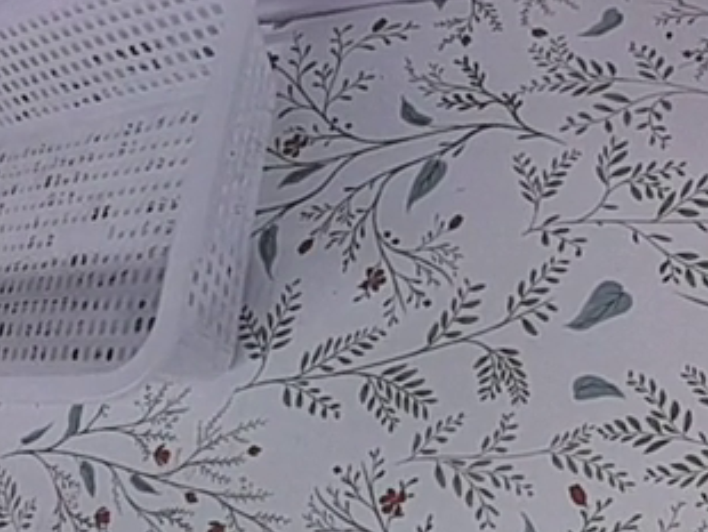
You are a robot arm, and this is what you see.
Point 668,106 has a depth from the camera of 37 centimeters.
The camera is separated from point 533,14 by 43 centimeters.
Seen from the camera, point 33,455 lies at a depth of 45 centimeters.
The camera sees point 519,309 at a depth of 36 centimeters.
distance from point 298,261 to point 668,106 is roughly 21 centimeters
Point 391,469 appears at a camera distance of 36 centimeters.
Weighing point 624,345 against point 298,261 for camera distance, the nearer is point 624,345.
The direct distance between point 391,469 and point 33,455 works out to 24 centimeters.
